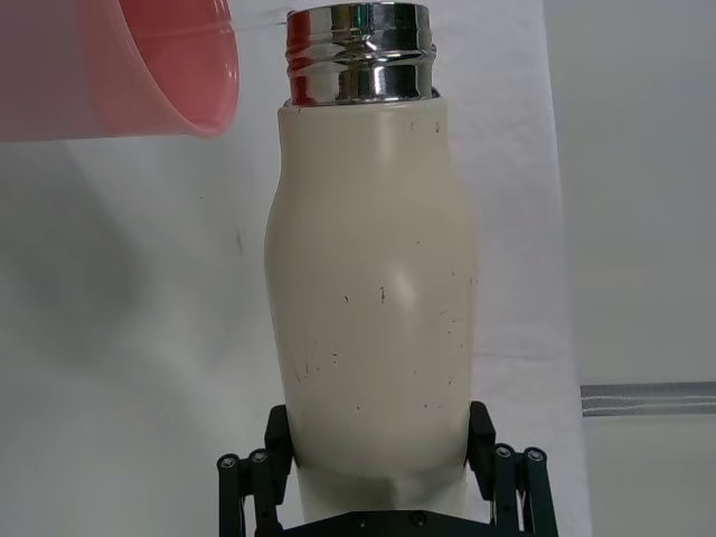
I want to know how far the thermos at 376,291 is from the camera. approximately 11.8cm
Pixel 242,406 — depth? approximately 31.9cm
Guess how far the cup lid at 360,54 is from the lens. approximately 10.6cm
